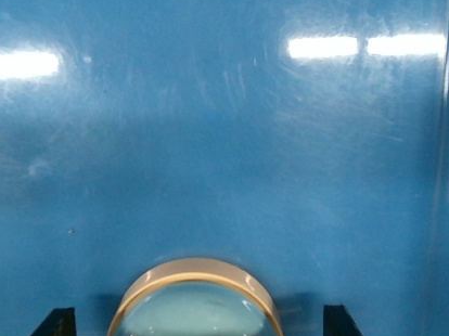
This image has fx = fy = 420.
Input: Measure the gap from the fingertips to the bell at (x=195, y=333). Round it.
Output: 4 cm
